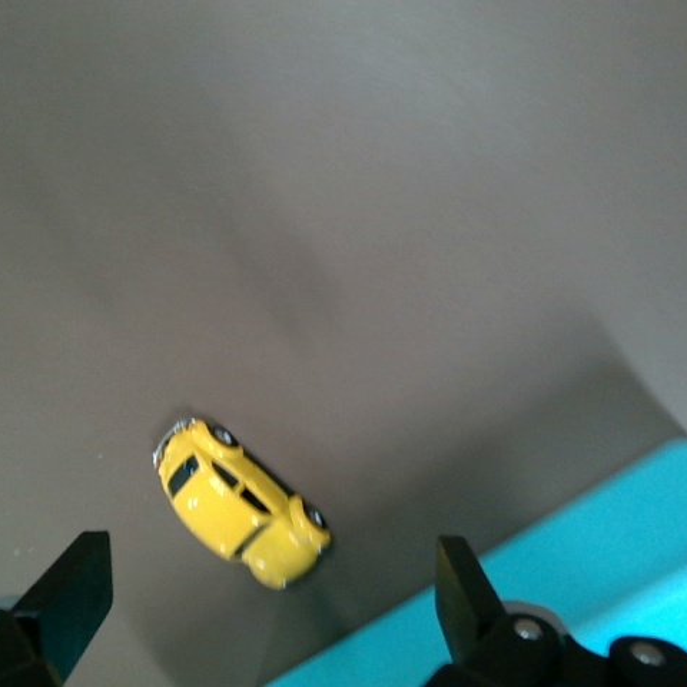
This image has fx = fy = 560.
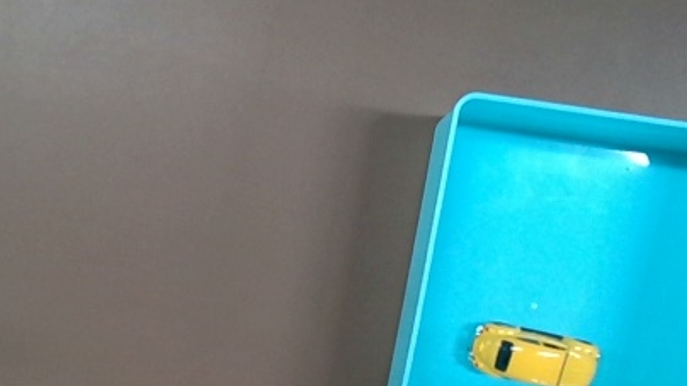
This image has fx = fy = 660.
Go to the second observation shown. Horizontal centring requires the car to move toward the left.
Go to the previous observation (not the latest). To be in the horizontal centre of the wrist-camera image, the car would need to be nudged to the right.
